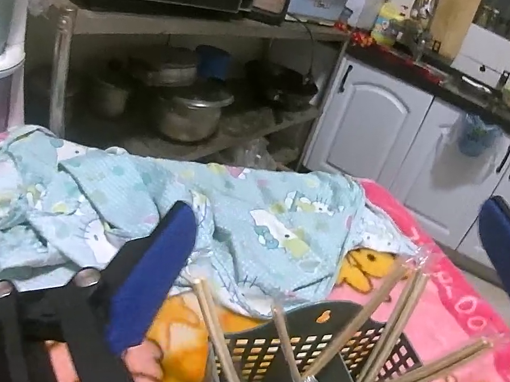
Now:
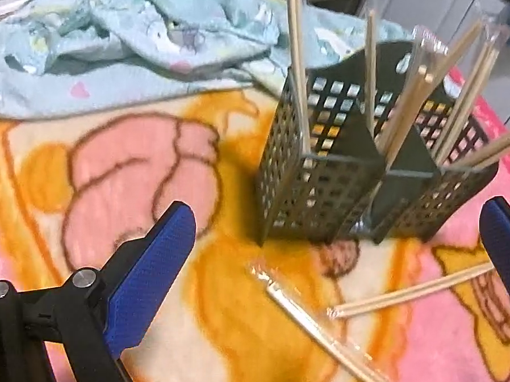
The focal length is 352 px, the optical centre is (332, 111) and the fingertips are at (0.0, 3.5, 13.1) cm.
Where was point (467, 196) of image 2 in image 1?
out of view
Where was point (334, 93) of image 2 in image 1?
[257, 345]
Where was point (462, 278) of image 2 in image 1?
out of view
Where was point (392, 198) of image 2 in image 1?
out of view
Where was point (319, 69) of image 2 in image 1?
[239, 330]
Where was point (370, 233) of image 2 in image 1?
out of view
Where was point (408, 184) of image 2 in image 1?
out of view
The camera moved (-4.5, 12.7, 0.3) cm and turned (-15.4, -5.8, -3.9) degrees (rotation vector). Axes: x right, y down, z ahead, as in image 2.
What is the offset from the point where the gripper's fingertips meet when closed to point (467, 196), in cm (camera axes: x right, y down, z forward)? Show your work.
In image 1: out of view, so can't triangulate
Depth by eye ≈ 28.4 cm
Right of the camera ≈ 11.7 cm
Down from the camera ≈ 7.4 cm
Offset = (right, down, depth) - fingertips = (11.7, 7.4, 28.4) - (0.0, 3.5, 13.1) = (11.7, 3.9, 15.3) cm
Between the fingers? no
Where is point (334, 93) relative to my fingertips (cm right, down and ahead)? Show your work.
In image 1: (257, 345)
Lens distortion: too large to triangulate
Depth by eye ≈ 27.1 cm
Right of the camera = (x - centre x) * depth / focal length = (334 - 332) * 27.1 / 352 = 0.2 cm
Down from the camera = (y - centre y) * depth / focal length = (93 - 111) * 27.1 / 352 = -1.4 cm
Offset = (right, down, depth) - fingertips = (0.2, -1.4, 27.1) - (0.0, 3.5, 13.1) = (0.2, -4.9, 14.0) cm
Between the fingers? no
